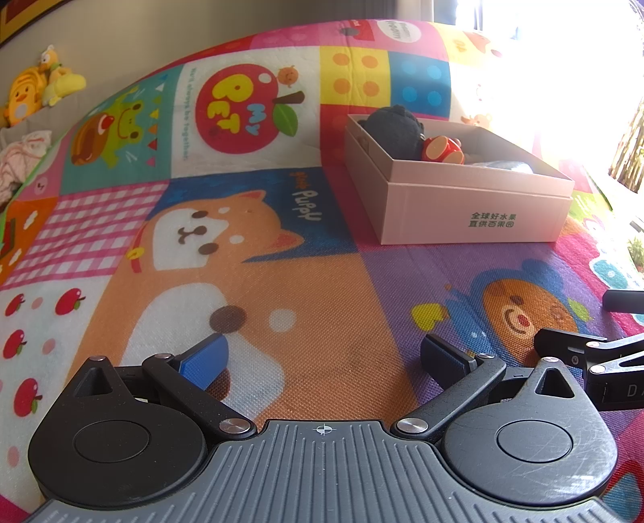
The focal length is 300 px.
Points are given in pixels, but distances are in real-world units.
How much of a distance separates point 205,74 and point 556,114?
62.9 centimetres

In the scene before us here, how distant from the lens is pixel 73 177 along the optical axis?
317mm

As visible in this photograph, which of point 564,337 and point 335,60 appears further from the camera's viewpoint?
point 335,60

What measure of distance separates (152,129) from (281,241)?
277mm

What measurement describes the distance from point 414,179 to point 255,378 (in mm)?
168

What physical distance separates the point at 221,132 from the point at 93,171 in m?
0.201

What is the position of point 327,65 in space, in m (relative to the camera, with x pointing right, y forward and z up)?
(0.008, 0.345, 0.273)

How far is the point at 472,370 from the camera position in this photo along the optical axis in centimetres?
8.5

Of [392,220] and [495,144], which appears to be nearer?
[392,220]

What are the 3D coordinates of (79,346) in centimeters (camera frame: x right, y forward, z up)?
(-15.9, 14.4, -5.3)

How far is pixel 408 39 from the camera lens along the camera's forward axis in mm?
353

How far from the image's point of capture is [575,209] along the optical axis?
32.4 cm

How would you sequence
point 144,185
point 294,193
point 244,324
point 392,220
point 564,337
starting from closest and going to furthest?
point 564,337
point 244,324
point 392,220
point 294,193
point 144,185

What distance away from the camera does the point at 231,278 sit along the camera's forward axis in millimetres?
201

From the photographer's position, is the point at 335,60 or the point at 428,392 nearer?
the point at 428,392

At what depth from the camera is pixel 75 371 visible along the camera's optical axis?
129 mm

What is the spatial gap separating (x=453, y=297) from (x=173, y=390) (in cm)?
17.3

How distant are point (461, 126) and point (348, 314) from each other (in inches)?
13.17

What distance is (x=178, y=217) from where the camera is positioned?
10.65 inches

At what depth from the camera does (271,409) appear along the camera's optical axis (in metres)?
0.127

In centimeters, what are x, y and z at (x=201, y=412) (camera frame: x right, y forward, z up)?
(-3.0, 6.4, -3.7)

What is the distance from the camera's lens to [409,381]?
0.455 ft

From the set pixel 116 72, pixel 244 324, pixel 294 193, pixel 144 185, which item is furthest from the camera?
pixel 116 72
